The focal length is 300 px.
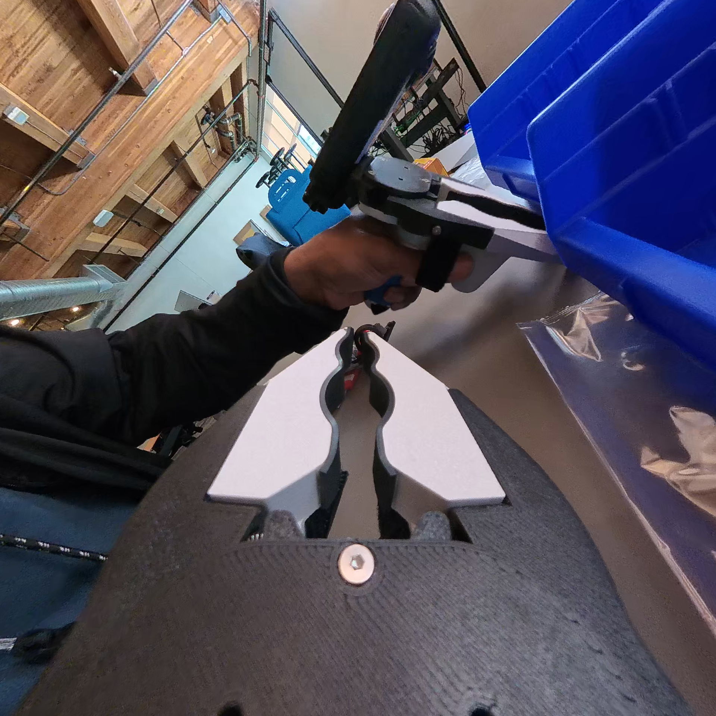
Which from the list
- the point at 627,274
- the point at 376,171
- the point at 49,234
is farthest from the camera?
the point at 49,234

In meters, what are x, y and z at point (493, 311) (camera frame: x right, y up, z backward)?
(0.110, 0.038, -0.243)

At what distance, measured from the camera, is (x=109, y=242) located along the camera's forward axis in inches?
196.41

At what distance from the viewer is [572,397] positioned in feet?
0.509

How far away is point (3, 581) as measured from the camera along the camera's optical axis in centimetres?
20.0

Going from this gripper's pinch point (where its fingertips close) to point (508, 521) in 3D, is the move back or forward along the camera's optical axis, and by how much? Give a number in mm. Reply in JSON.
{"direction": "back", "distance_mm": 92}

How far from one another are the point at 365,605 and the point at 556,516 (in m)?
0.044

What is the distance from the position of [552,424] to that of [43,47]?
4824 mm

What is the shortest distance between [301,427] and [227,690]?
1.91 inches

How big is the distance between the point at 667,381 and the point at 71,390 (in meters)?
0.452

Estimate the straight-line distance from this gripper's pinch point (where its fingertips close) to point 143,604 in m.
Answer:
0.123

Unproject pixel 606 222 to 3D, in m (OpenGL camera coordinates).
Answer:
(0.130, 0.071, -0.156)

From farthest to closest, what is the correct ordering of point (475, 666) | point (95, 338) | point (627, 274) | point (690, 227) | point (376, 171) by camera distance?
point (95, 338), point (376, 171), point (690, 227), point (627, 274), point (475, 666)

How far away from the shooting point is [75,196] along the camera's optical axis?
3.814 m

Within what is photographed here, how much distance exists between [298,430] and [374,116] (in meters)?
0.198

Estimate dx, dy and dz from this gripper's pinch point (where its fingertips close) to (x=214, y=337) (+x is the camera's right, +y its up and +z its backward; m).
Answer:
(-0.148, 0.007, -0.161)

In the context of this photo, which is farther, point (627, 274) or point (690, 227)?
point (690, 227)

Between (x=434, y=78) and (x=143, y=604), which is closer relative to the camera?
(x=143, y=604)

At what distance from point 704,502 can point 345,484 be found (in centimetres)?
19.6

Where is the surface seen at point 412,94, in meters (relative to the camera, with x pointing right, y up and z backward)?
(0.448, 2.162, -2.461)

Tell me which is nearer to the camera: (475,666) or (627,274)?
(475,666)

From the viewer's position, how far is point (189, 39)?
3.740 metres

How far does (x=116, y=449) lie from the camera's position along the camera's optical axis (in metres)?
0.308

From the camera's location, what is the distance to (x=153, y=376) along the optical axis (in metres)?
0.331

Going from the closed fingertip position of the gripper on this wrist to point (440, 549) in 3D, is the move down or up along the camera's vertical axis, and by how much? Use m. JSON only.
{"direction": "down", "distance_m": 0.048}

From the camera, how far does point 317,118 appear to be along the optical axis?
4435mm

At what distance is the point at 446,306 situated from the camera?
0.299 m
